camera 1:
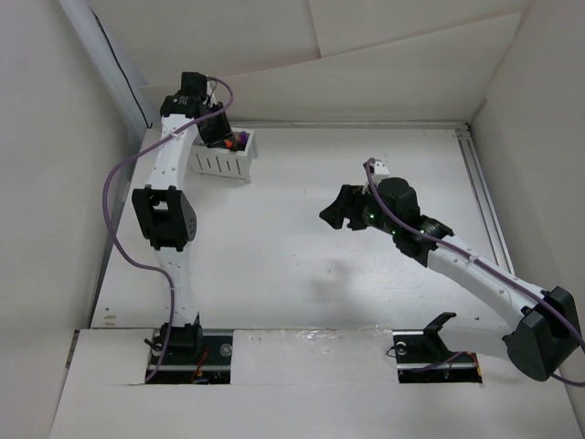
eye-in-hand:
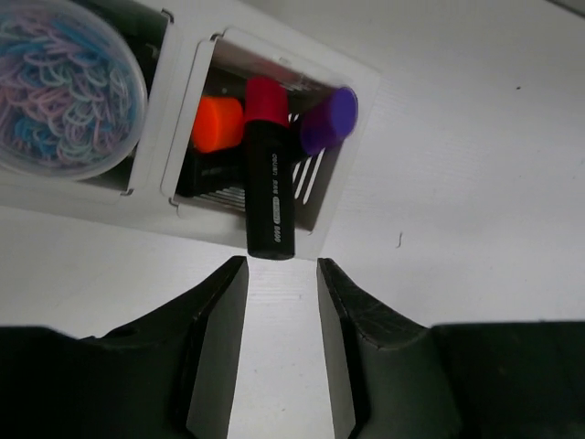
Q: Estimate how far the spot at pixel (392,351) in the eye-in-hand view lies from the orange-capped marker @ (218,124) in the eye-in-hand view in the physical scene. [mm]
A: roughly 153 millimeters
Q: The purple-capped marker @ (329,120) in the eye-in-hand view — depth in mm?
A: roughly 159 millimeters
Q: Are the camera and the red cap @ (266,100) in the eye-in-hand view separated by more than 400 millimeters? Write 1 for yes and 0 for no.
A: 0
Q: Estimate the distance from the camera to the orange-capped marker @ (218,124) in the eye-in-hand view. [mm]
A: roughly 173 millimeters
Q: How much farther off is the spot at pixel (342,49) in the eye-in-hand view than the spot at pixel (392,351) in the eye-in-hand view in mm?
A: roughly 258 millimeters
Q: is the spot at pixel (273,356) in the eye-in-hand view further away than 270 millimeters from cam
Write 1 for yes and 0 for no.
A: 1
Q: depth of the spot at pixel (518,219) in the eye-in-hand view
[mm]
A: roughly 463 millimeters
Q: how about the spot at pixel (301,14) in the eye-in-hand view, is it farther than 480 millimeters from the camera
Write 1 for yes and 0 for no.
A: 0
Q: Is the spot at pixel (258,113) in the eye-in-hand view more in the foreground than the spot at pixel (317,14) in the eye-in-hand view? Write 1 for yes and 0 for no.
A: 1
